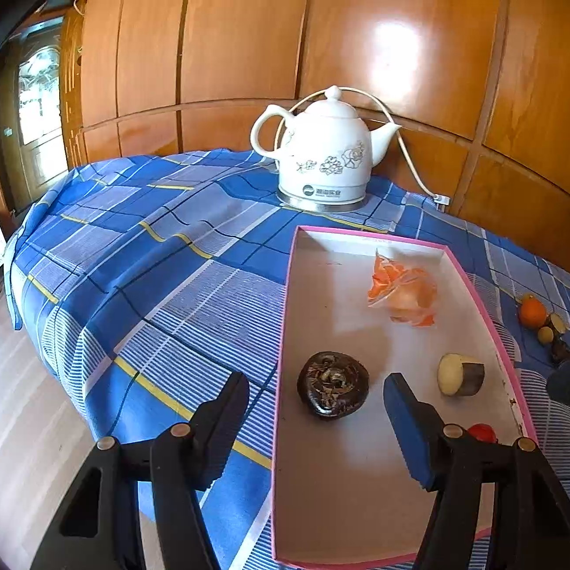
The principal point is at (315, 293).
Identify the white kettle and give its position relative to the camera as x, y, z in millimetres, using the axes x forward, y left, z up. (331, -19, 212)
